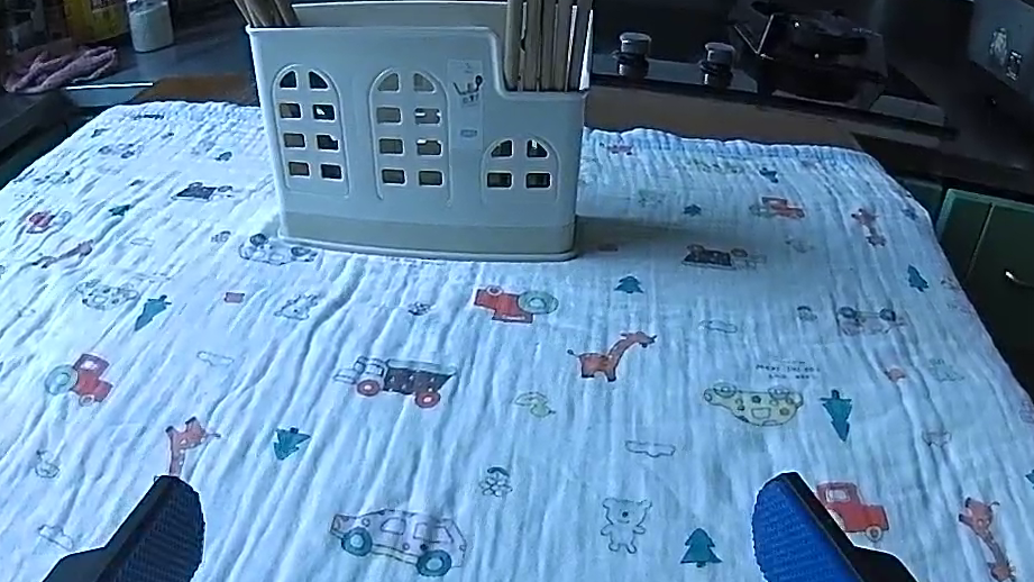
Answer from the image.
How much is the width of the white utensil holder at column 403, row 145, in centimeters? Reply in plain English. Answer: Side to side, the width of the white utensil holder at column 403, row 145 is about 18.6 centimeters.
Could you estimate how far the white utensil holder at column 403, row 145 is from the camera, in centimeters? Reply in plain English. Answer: The white utensil holder at column 403, row 145 has a depth from the camera of 38.5 centimeters.
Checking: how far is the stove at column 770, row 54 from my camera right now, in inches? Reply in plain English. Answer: The stove at column 770, row 54 sits 33.0 inches from the camera.
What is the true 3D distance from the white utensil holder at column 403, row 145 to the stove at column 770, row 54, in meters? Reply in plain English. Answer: The distance from the white utensil holder at column 403, row 145 to the stove at column 770, row 54 is 0.677 meters.
